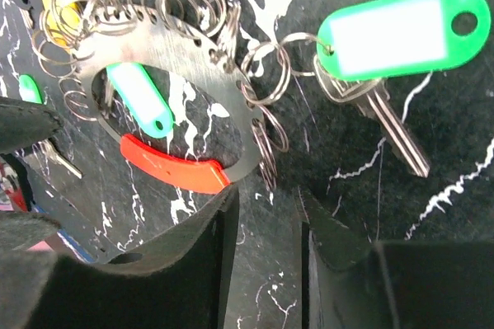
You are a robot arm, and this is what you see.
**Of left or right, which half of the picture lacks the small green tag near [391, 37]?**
left

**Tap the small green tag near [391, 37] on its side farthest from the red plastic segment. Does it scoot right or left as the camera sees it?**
left

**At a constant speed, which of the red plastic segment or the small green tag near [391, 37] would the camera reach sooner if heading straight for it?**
the small green tag

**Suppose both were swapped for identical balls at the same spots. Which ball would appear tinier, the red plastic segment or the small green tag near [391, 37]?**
the red plastic segment

